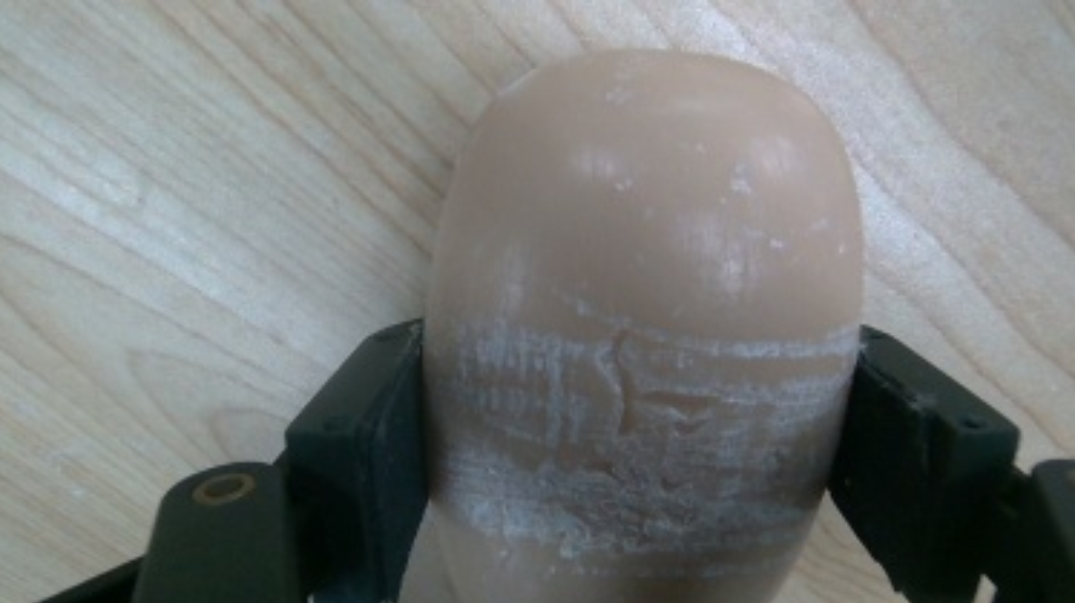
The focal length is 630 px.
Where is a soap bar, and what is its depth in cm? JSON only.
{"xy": [642, 317], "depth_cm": 6.4}
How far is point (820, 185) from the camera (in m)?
0.07
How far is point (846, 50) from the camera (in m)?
0.09
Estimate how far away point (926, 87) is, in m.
0.09
